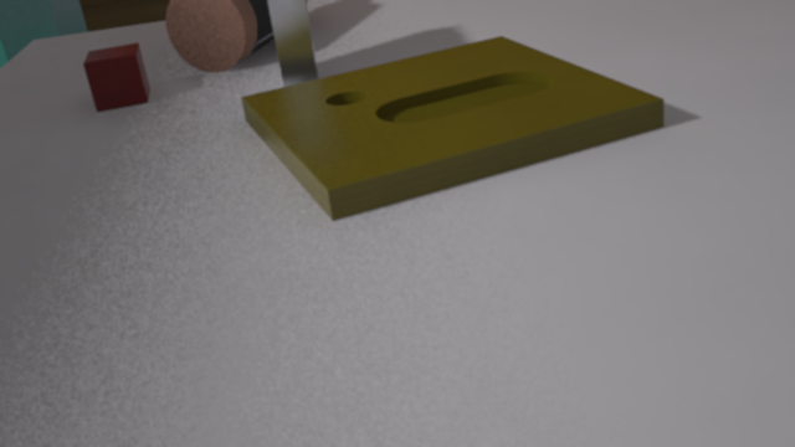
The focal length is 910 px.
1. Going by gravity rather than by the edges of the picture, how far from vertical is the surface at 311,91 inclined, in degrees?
90°
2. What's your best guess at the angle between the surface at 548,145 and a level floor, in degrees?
90°
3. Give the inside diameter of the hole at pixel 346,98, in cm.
1.9 cm
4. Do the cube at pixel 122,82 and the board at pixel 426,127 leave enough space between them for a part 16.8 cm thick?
no
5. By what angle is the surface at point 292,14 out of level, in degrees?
90°
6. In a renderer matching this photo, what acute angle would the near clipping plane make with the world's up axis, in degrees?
25°
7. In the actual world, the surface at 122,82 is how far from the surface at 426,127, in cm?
20.0 cm
